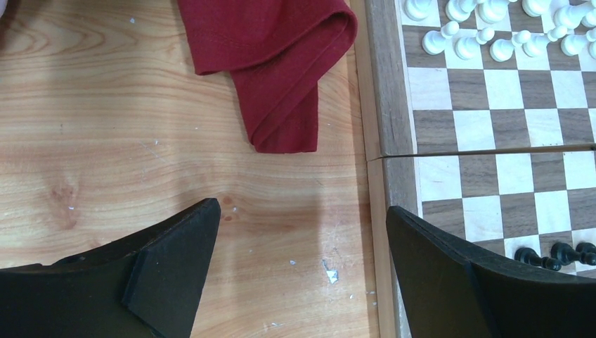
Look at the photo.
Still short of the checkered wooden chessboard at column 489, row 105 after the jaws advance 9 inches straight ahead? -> no
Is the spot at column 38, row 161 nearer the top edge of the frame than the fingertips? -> yes
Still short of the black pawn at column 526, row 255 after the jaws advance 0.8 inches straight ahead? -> no
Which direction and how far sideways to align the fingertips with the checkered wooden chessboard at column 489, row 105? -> right by 5.1 inches
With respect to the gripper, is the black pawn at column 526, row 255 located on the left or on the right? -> right
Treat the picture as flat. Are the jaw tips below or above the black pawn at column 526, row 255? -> above
